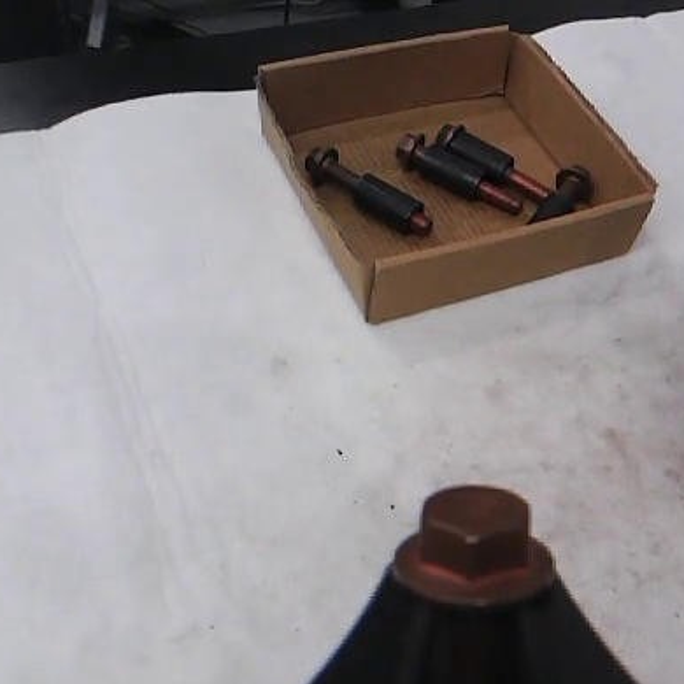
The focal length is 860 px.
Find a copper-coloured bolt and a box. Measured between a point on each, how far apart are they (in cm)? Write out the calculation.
Copper-coloured bolt: at (472, 548), depth ~ 10.2 cm
Box: at (505, 256), depth ~ 40.8 cm
Gap across the image ~ 8.2 cm
Depth gap = 40.8 - 10.2 = 30.6 cm
Distance = sqrt(gap across the image**2 + depth gap**2) = sqrt(8.2**2 + 30.6**2) = 31.7 cm
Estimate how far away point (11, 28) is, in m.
1.460
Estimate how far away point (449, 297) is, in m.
0.413
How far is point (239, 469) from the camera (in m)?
0.350
